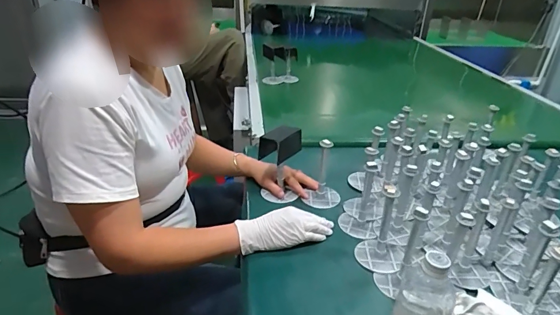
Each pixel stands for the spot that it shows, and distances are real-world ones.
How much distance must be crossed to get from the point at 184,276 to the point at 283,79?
3.689 ft

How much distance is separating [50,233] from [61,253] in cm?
4.6

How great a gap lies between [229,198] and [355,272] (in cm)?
47.6

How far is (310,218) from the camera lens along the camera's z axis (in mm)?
783

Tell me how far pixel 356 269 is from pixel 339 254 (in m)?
0.05

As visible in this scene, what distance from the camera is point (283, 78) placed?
1738 millimetres

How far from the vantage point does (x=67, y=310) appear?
2.638 ft

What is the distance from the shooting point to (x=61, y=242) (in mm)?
776

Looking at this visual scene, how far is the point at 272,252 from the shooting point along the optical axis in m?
0.75

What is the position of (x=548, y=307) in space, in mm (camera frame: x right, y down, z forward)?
(462, 258, 652)

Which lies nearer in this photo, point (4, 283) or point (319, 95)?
point (4, 283)

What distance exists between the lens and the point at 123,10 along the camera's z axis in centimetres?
65.7

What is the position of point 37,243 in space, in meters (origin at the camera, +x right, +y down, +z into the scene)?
(-0.510, 0.180, 0.799)

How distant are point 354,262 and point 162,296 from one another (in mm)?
406

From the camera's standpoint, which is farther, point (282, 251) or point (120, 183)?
point (282, 251)

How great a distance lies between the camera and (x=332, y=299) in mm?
634

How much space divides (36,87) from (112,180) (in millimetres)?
176

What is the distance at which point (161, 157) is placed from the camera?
716mm

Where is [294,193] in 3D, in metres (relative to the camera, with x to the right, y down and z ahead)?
(0.034, 0.088, 0.925)

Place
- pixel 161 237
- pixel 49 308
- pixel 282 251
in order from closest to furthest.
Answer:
pixel 161 237 < pixel 282 251 < pixel 49 308

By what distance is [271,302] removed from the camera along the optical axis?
0.63m

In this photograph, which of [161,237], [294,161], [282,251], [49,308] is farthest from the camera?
[49,308]

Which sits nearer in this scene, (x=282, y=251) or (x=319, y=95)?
(x=282, y=251)
